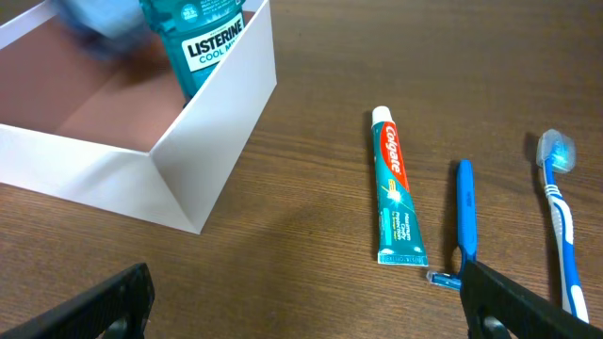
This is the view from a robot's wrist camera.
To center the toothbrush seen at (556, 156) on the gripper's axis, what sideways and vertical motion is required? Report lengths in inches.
Right: 8.4 in / down: 1.0 in
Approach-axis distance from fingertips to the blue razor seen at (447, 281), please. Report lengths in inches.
Approximately 3.0 in
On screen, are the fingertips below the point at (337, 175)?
Yes
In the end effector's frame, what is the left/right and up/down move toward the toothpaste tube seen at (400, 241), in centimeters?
Right: 7.0 cm / down: 6.2 cm
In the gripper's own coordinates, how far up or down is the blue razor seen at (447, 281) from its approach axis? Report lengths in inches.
Down: 3.0 in
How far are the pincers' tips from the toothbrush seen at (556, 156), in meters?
Approximately 0.268 m
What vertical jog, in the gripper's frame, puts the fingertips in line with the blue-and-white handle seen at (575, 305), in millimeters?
Down: 81 mm
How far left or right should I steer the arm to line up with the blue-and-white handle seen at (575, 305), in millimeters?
Right: 167 mm
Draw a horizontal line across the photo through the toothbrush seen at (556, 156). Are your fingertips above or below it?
Below
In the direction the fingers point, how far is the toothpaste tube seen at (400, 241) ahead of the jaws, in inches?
Approximately 3.9 in
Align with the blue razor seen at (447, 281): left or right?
Right
